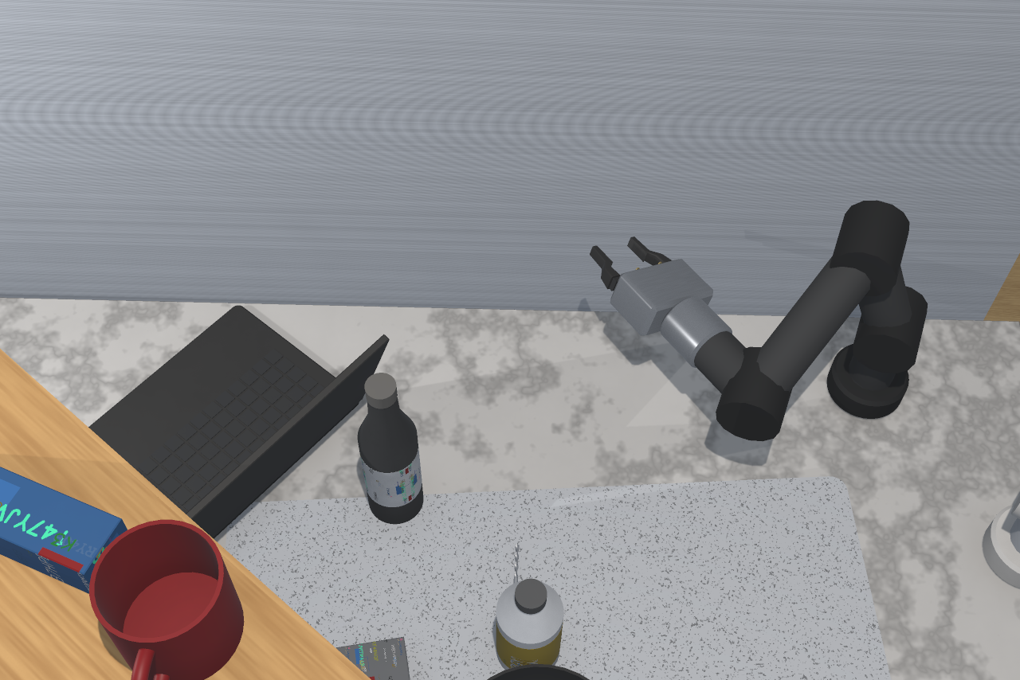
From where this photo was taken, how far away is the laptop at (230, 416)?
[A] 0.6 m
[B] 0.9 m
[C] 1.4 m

C

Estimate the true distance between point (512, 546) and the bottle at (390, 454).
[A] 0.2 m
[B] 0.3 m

A

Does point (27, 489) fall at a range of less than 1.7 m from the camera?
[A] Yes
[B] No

A

